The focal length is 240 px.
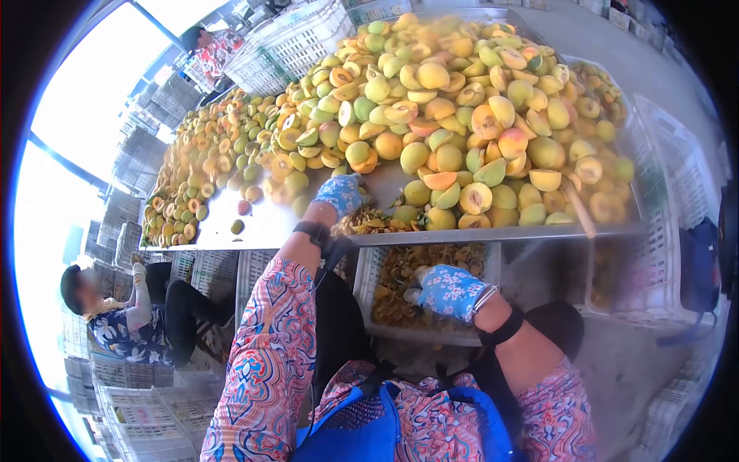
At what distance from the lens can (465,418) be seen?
215 mm

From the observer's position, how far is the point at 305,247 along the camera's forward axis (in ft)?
1.139

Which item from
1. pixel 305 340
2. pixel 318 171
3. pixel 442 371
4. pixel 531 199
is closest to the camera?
pixel 305 340

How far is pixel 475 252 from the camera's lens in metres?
0.692

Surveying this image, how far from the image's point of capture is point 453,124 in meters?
0.397

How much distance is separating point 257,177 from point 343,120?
39.7 cm

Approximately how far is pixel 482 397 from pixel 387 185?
1.467ft

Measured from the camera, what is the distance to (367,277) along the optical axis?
64.1 cm

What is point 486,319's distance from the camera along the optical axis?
27.2cm

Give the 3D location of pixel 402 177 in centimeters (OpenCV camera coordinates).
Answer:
(5.7, -13.8, 51.7)

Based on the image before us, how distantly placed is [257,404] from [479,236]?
38.4 centimetres

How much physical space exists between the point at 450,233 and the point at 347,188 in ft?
0.664

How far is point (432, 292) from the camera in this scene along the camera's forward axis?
32.8 cm

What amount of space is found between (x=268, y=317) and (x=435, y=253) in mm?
538

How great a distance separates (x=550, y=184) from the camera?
1.078 ft

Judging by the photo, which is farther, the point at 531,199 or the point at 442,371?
the point at 442,371

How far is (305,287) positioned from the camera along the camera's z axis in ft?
1.076

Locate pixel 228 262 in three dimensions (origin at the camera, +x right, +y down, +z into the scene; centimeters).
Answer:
(-82.1, 13.3, 112.1)

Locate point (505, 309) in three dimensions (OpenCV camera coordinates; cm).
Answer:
(17.3, 9.5, 27.5)

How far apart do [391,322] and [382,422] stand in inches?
17.11

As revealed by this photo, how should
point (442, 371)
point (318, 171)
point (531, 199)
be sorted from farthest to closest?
1. point (318, 171)
2. point (442, 371)
3. point (531, 199)

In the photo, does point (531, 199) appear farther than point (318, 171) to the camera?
No
